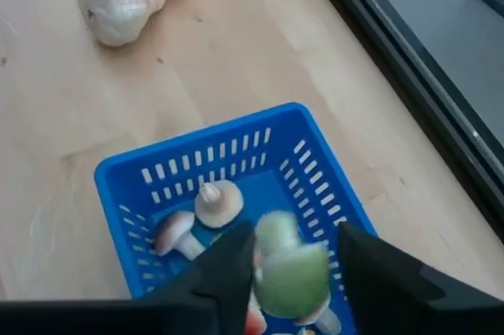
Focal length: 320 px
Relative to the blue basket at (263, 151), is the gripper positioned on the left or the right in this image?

right

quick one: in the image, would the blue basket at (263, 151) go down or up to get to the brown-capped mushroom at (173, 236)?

down

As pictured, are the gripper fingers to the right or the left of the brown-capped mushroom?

right

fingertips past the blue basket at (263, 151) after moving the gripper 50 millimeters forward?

No

